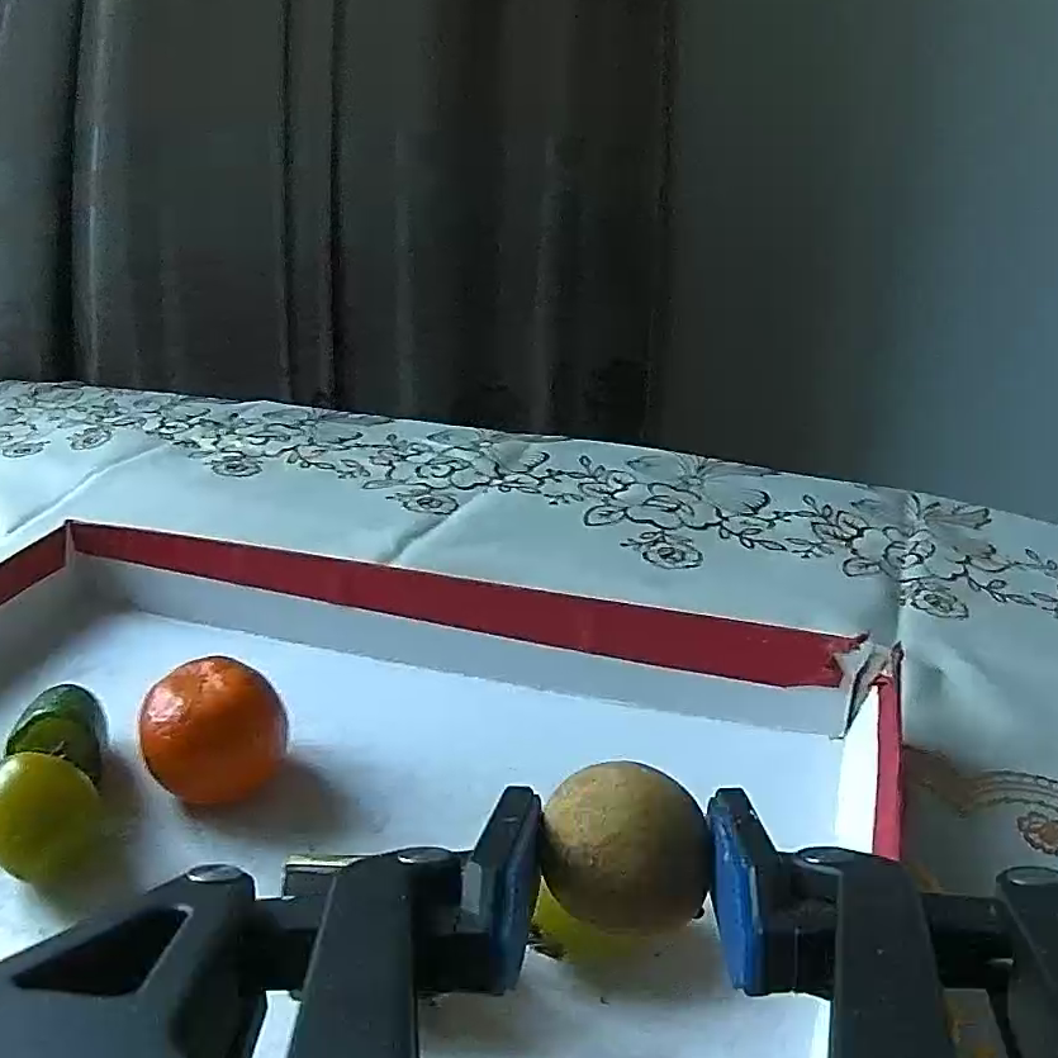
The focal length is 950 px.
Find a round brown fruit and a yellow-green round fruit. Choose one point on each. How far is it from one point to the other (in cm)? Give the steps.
Round brown fruit: at (626, 838), depth ≈ 12.0 cm
Yellow-green round fruit: at (39, 815), depth ≈ 20.3 cm
Gap in the image plane ≈ 15.1 cm
Depth gap = 20.3 − 12.0 = 8.3 cm
Distance = √(gap in the image plane² + depth gap²) = √(15.1² + 8.3²) = 17.2 cm
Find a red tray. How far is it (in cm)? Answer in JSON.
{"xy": [442, 606], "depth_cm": 31.8}
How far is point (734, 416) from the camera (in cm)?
122.4
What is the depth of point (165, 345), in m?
0.75
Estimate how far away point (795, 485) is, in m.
0.50
